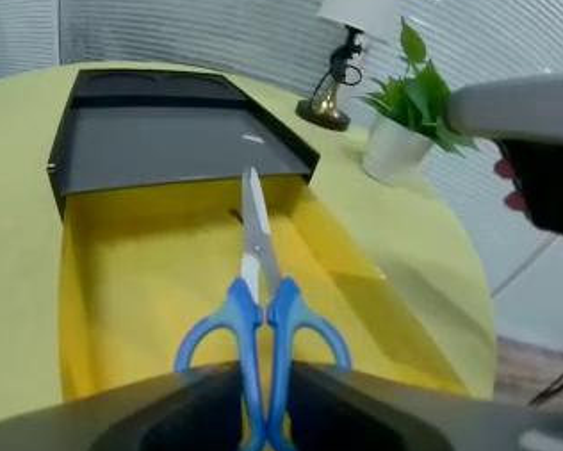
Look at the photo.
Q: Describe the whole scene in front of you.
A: Blue-handled scissors are in front of the camera, above an open container with a yellow tray-like part and a black part at its far end. It sits on a pale yellow-green table with a lamp and a leafy plant in a white pot towards the back. Ridged pale surfaces that look like blinds are behind the table, and part of a grey and black object reaches in from the right.
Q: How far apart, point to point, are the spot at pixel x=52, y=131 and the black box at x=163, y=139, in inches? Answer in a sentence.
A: A string stretched from the spot at pixel x=52, y=131 to the black box at x=163, y=139 would measure 8.8 inches.
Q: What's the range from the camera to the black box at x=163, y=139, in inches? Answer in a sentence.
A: The black box at x=163, y=139 appears at a camera distance of 8.3 inches.
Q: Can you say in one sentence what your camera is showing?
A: A pair of blue-handled scissors is held up over a yellow and black box-like container on a light yellow-green table.
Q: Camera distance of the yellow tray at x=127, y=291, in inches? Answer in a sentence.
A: The distance from the camera to the yellow tray at x=127, y=291 is 6.2 inches.
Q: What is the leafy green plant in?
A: A white pot
